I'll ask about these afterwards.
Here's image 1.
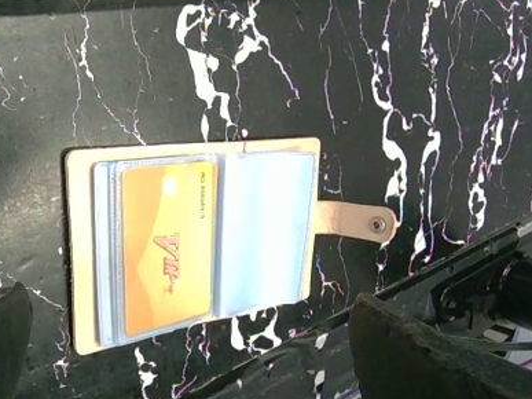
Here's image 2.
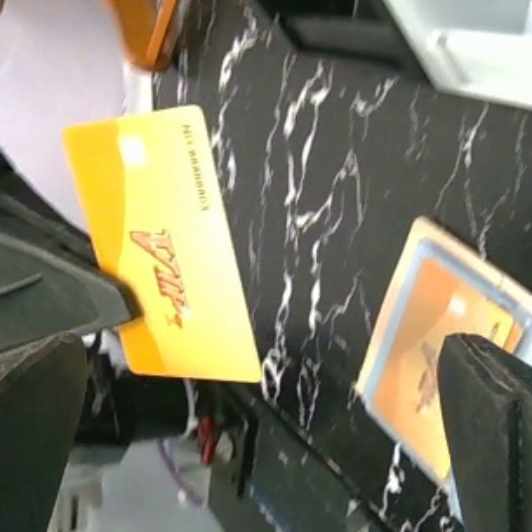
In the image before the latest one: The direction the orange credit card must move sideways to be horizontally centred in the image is right.
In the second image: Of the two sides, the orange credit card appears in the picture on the left.
